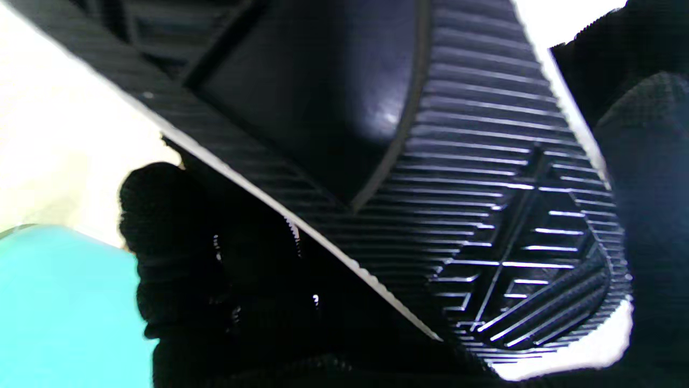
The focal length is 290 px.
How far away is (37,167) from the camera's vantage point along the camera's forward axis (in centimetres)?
19.2

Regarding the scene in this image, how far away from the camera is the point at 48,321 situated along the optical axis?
0.180m

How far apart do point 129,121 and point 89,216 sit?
120mm

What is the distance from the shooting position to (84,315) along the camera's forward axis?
193 mm

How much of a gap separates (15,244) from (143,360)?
11.8 cm

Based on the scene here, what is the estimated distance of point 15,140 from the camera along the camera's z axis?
164 mm

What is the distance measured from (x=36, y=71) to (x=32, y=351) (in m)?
0.158

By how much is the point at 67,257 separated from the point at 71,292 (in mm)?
29

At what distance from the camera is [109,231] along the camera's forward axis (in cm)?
36.4

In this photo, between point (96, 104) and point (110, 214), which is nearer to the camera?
point (96, 104)

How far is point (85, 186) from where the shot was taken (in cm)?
25.8

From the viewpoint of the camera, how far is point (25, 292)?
0.600ft

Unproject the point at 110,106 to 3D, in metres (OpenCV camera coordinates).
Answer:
(-0.185, -0.065, 0.223)

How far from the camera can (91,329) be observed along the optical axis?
190 mm

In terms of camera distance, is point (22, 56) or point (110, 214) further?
point (110, 214)

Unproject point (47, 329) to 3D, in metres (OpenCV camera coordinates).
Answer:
(-0.187, 0.085, 0.177)

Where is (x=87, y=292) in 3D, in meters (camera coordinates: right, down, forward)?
(-0.184, 0.071, 0.202)

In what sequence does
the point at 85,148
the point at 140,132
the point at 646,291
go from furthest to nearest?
the point at 140,132, the point at 85,148, the point at 646,291

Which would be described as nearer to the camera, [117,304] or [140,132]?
[117,304]

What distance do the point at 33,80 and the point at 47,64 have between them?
0.011 meters

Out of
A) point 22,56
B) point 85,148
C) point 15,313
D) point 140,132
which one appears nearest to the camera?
point 22,56

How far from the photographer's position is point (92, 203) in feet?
0.941

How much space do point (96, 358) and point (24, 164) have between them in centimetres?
12.9
